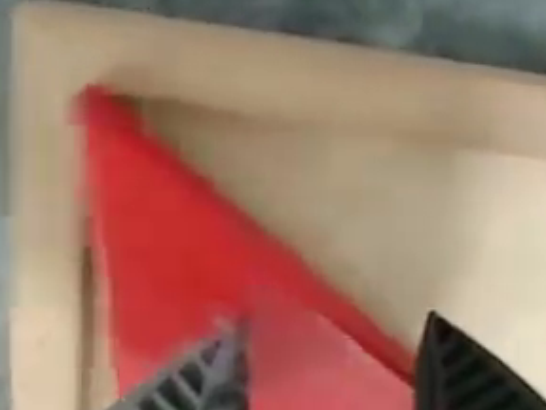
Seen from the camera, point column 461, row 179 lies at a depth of 125 mm.
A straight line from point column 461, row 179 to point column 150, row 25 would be 49 mm long.
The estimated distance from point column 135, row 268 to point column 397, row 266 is 39 mm.
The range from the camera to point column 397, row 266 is 130 mm.
